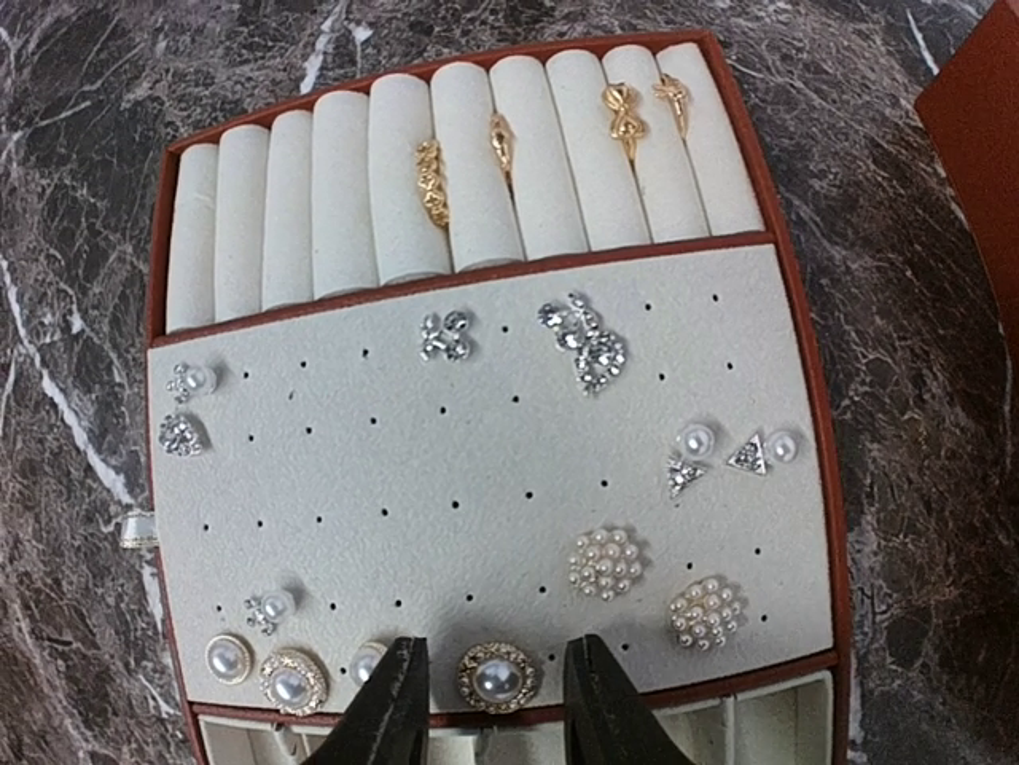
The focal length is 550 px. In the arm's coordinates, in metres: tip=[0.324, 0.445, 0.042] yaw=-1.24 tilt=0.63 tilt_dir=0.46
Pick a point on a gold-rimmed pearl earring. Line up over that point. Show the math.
Gold-rimmed pearl earring: at (499, 678)
Where the gripper would land: (498, 657)
Gap right in the picture ≈ 0.000 m
Gap up in the picture ≈ -0.005 m
Picture right, in the arm's axes = (cos(yaw), sin(yaw)) = (cos(-1.24), sin(-1.24)) = (0.325, -0.946)
Picture up, in the arm's axes = (-sin(yaw), cos(yaw)) = (0.946, 0.325)
Move = gap right · picture right + gap up · picture up = 0.000 · (0.325, -0.946) + (-0.005) · (0.946, 0.325) = (-0.005, -0.002) m
New position = tip + move = (0.324, 0.445) + (-0.005, -0.002) = (0.319, 0.443) m
Length of the move = √((-0.005)² + (-0.002)²) = 0.005 m
Already lined up (within 0.02 m)? 0.005 < 0.02, so yes
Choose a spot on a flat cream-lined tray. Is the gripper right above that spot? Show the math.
Flat cream-lined tray: at (158, 319)
Where the gripper would land: (498, 657)
Gap right in the picture ≈ -0.087 m
Gap up in the picture ≈ 0.072 m
Picture right, in the arm's axes = (cos(yaw), sin(yaw)) = (cos(-1.24), sin(-1.24)) = (0.325, -0.946)
Picture up, in the arm's axes = (-sin(yaw), cos(yaw)) = (0.946, 0.325)
Move = gap right · picture right + gap up · picture up = -0.087 · (0.325, -0.946) + 0.072 · (0.946, 0.325) = (0.040, 0.106) m
New position = tip + move = (0.324, 0.445) + (0.040, 0.106) = (0.364, 0.551) m
Length of the move = √(0.040² + 0.106²) = 0.113 m
Lined up (within 0.02 m)? 0.113 ≥ 0.02, so no
